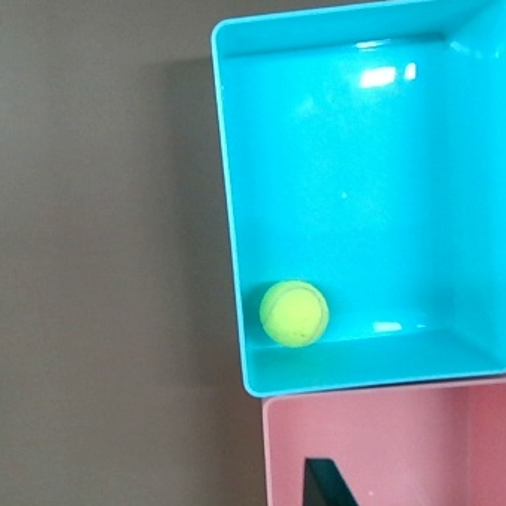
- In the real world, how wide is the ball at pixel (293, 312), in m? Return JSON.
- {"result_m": 0.065}
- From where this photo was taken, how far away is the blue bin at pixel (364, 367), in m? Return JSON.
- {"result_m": 0.535}
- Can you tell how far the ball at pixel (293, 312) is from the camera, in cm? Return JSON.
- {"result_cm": 53.3}
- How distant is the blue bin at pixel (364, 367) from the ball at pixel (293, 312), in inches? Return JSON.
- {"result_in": 3.3}
